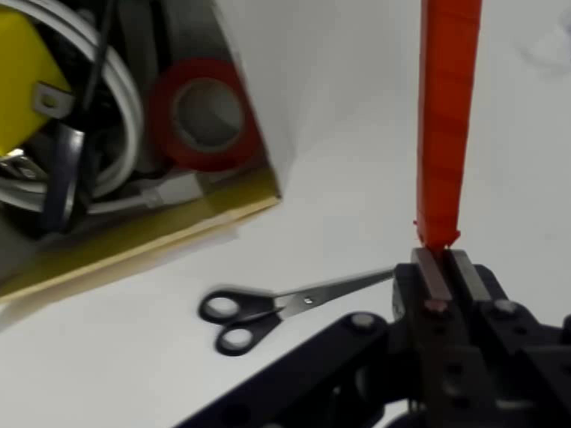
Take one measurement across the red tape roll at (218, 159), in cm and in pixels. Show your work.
Actual size ≈ 6.4 cm
Opposite edges: (179, 61), (218, 170)
Size in pixels = sqrt((218 - 179)^2 + (170 - 61)^2) = 116 px
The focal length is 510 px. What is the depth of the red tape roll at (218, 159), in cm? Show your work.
Depth = focal length * actual size / size in pixels = 510 * 6.4 / 116 = 28.1 cm
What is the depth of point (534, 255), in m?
0.357
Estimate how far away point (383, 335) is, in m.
0.117
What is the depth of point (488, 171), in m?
0.337
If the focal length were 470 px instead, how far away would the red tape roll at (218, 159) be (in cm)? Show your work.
Depth = focal length * actual size / size in pixels = 470 * 6.4 / 116 = 25.9 cm
